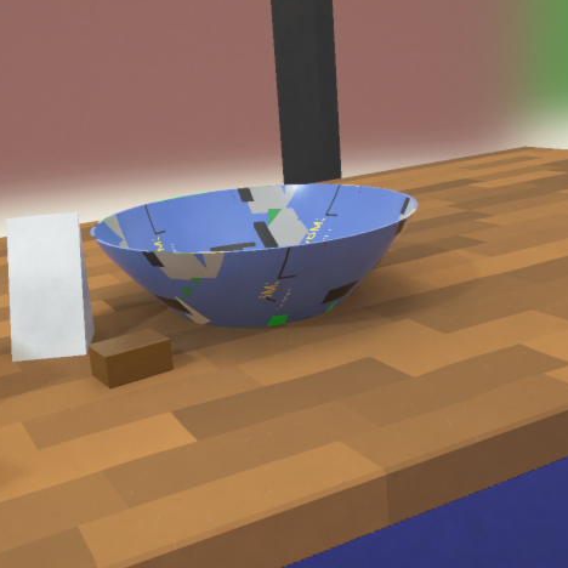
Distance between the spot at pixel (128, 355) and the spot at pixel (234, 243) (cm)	24.5 cm
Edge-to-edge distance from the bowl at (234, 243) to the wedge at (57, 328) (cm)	0.9 cm
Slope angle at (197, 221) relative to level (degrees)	52 deg
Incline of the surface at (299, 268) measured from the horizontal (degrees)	54 deg
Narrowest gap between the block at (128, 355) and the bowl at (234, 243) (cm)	3.6 cm
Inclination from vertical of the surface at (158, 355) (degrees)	0 deg
